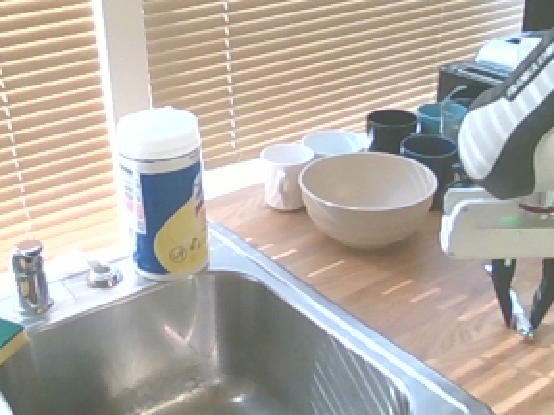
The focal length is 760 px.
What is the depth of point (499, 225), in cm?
83.2
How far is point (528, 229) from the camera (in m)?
0.829
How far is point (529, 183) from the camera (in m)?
0.669
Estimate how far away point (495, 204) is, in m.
0.819
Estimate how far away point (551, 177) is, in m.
0.669
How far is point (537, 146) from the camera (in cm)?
64.1
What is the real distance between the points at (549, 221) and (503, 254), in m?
0.060
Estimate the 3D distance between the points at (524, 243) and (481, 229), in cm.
5.0
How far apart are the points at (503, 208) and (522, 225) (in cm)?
3.3
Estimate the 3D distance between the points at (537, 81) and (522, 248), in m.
0.292
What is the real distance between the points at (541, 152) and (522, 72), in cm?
7.4
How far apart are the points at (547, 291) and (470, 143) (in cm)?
28.2
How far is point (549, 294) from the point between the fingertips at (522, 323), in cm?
5.2
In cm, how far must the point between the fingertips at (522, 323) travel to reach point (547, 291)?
5.6
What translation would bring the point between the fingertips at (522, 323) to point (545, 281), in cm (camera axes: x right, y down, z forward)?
1.4, -5.4, -3.0
